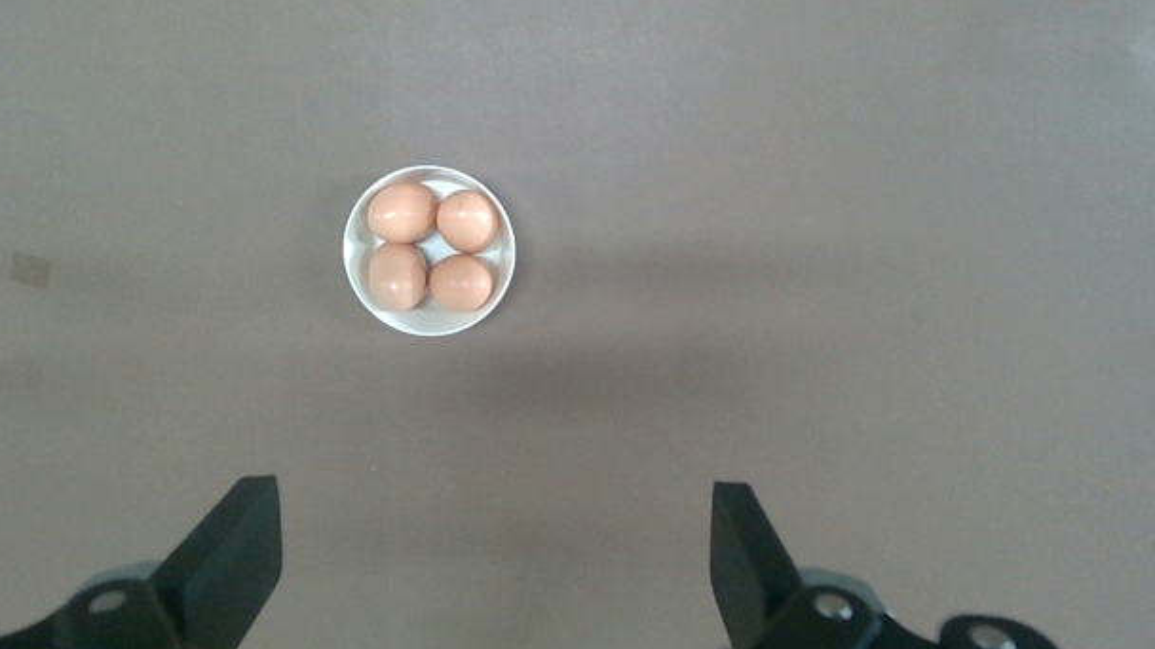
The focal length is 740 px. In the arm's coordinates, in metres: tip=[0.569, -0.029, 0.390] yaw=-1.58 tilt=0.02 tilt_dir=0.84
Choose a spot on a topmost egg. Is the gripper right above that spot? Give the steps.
Topmost egg: at (401, 213)
Going straight down, the gripper lands at: (541, 257)
Offset right in the image ≈ -0.094 m
Offset up in the image ≈ 0.038 m
Image right, in the arm's axes = (cos(yaw), sin(yaw)) = (cos(-1.58), sin(-1.58)) = (-0.009, -1.000)
Image up, in the arm's axes = (-sin(yaw), cos(yaw)) = (1.000, -0.009)
Move = offset right × image right + offset up × image up = -0.094 × (-0.009, -1.000) + 0.038 × (1.000, -0.009) = (0.039, 0.094) m
New position = tip + move = (0.569, -0.029) + (0.039, 0.094) = (0.608, 0.065) m
Length of the move = √(0.039² + 0.094²) = 0.102 m
Lined up (within 0.02 m)? 0.102 ≥ 0.02, so no
